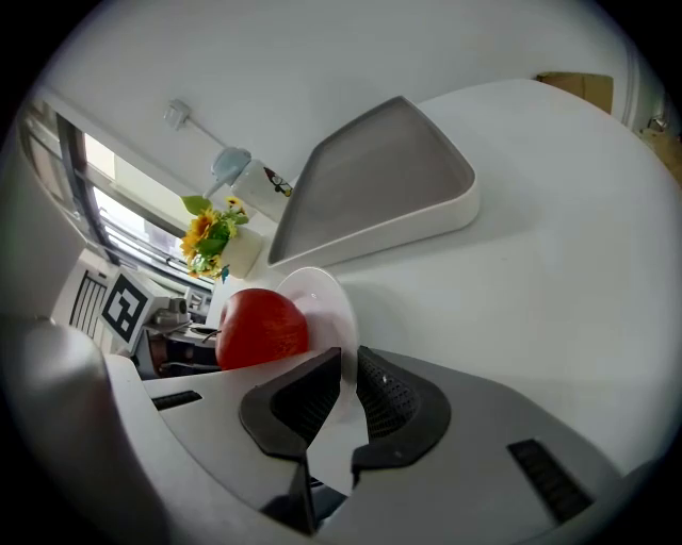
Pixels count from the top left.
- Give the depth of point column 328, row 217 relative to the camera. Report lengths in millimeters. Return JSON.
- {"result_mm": 207}
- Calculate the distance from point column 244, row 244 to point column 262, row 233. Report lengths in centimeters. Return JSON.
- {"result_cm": 8.9}
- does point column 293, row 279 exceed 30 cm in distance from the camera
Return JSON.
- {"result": false}
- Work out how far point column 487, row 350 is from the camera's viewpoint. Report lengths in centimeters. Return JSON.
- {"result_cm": 6.9}
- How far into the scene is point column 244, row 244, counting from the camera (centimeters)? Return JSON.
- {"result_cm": 32.2}
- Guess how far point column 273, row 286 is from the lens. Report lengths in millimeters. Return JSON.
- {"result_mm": 257}
